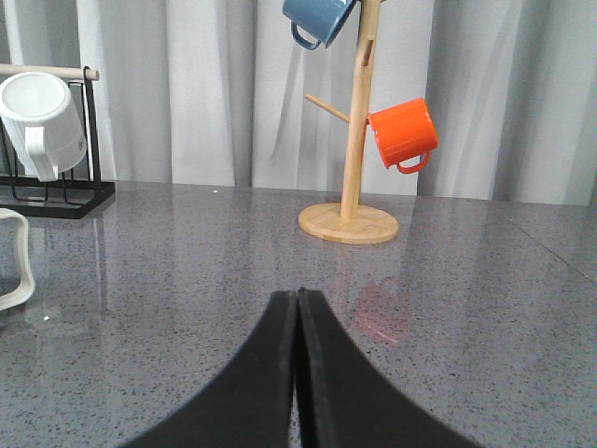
From the camera's point of view, is point (524, 204) or point (326, 413) farther away?
(A) point (524, 204) (B) point (326, 413)
-> A
Compute the depth of point (559, 90) in camera coordinates.
(A) 71cm (B) 40cm (C) 126cm (D) 23cm
-> A
How much distance separates the camera from point (136, 234)?
(A) 84cm (B) 208cm (C) 132cm (D) 54cm
-> D
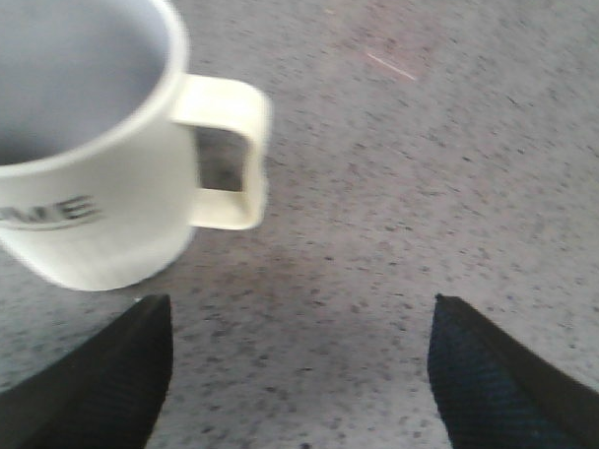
From the camera's point of view, is point (453, 361) or point (326, 107) farther away?
(A) point (453, 361) (B) point (326, 107)
-> B
Compute the depth of point (474, 402) in camera coordinates.
(A) 5cm (B) 9cm
-> B
How much distance separates the camera from point (87, 198)?
(A) 14cm (B) 23cm
-> A
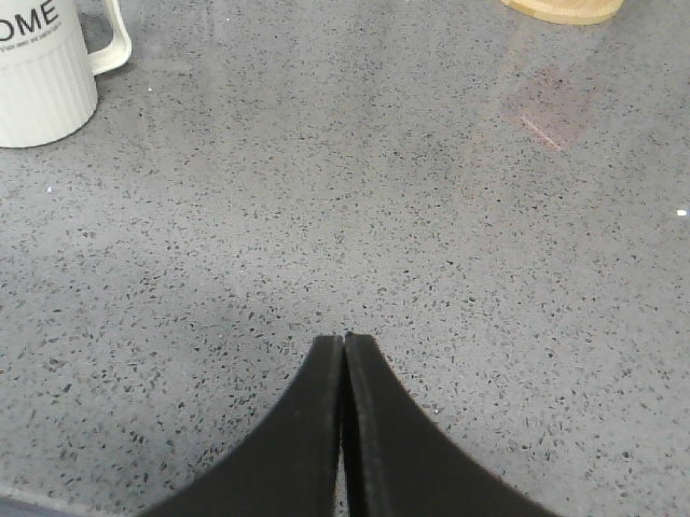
From the camera's point of view, is point (679, 122) or point (659, 474) farther away?
(A) point (659, 474) (B) point (679, 122)
-> B
Compute the depth of point (287, 177) in camera coordinates.
(A) 125cm (B) 15cm (C) 31cm (D) 62cm
-> C
How much distance separates the camera from point (99, 493)?
(A) 20cm (B) 14cm (C) 30cm
-> A
